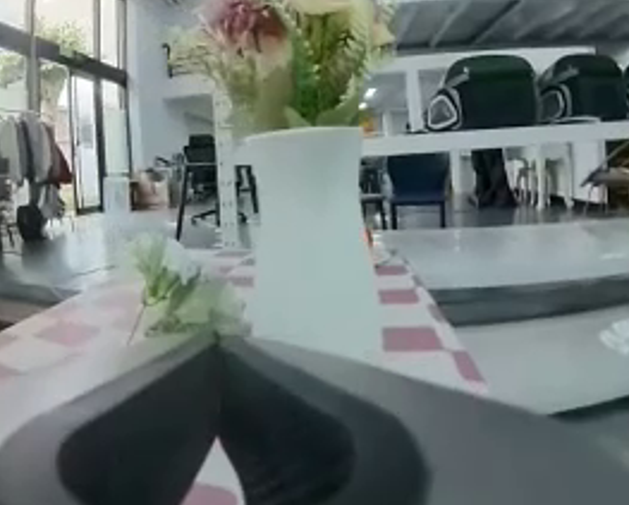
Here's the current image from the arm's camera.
How far into the scene is pixel (49, 171), counting from the camera? A rough figure will do. Answer: The camera is 3.4 m from pixel (49, 171).
In terms of distance from the camera, does the vase exceed pixel (80, 171)? Yes or no? Answer: no
